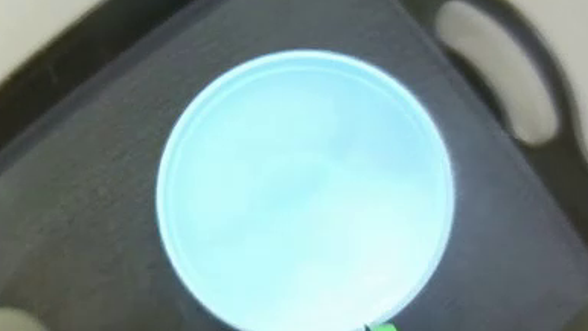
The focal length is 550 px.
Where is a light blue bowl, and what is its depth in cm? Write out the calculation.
Position in the image: (305, 197)
Edge pixels: (156, 197), (453, 197)
Apparent size = 453 - 156 = 297 px
True size ≈ 11.4 cm
Distance = focal length × true size / apparent size = 550 × 11.4 / 297 = 21.1 cm
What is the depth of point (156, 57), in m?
0.276
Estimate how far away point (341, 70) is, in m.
0.214
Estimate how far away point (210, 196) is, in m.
0.211
